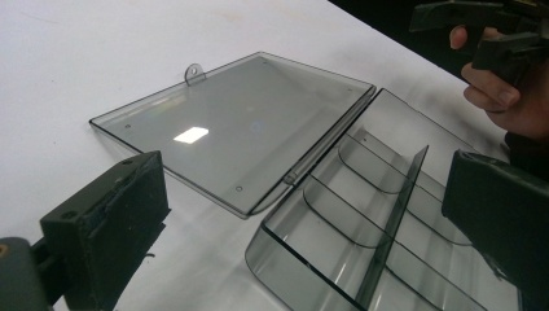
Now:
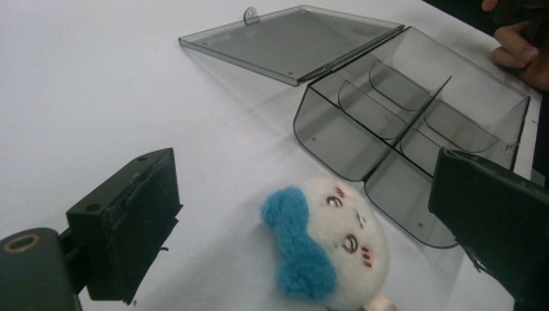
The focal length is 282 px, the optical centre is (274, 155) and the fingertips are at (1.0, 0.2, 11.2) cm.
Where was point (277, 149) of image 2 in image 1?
[226, 289]
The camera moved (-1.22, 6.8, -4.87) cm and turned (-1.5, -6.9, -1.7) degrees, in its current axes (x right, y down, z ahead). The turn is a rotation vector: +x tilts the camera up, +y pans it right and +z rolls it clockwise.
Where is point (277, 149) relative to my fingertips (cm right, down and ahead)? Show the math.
Match in image 1: (226, 289)
Lens distortion: small
With the camera's turn undone = (226, 289) rotated by (1.5, 6.9, 1.7) degrees = (257, 277)
Parallax in y = 277 - 149 = 128 px
Pixels from centre = 277 - 155 = 122 px
Depth = (focal length * move down - pixels from centre * move ahead) / parallax = (282 * 6.8 - 122 * (-4.87)) / 128 = (1917.6 - (-594.14)) / 128 = 2511.74 / 128 = 19.6 cm
Right of the camera = (x - centre x) * depth / focal length = (277 - 274) * 19.6 / 282 = 0.2 cm
Down from the camera = (y - centre y) * depth / focal length = (149 - 155) * 19.6 / 282 = -0.4 cm
From the fingertips = (right, down, depth) - fingertips = (0.2, -0.4, 19.6) - (1.0, 0.2, 11.2) = (-0.8, -0.6, 8.4) cm
Between the fingers? no
